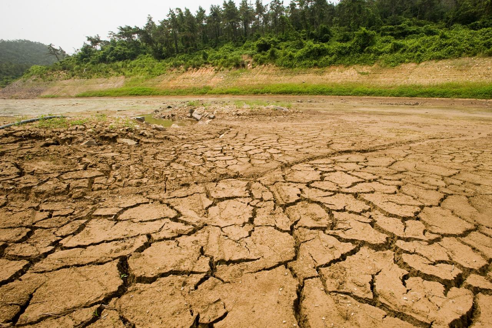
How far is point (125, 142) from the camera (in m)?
4.562
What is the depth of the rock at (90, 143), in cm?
424.6
